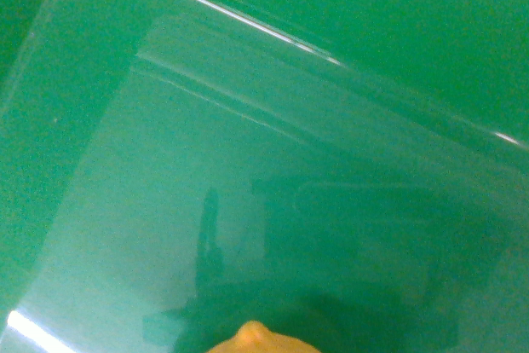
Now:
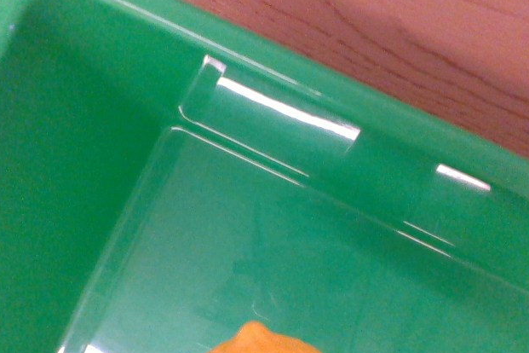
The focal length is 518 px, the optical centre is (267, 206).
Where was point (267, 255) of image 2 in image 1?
[262, 194]
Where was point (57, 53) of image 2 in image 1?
out of view
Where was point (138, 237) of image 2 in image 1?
[18, 161]
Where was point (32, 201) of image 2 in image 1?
out of view
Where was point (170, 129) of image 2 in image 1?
out of view
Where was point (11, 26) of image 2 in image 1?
out of view
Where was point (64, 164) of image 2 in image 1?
out of view
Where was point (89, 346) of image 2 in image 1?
out of view
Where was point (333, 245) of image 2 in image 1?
[388, 173]
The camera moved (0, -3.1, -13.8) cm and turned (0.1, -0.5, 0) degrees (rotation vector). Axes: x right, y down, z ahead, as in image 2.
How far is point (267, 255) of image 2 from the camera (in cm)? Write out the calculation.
Same point in image 1: (262, 194)
Lens distortion: small
Without the rotation = (262, 194) rotated by (-0.1, 0.5, 0) degrees = (267, 195)
Disparity in y = 195 - 255 = -60 px
Pixels from centre = 195 - 206 = -11 px
Depth = (focal length * move down - pixels from centre * move ahead) / disparity = (518 * (-3.1) - (-11) * (-13.8)) / (-60) = (-1605.8 - 151.8) / (-60) = -1757.6 / (-60) = 29.3 cm
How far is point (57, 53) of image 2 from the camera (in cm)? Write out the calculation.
Same point in image 1: out of view, so can't triangulate
Estimated depth ~ 19.6 cm
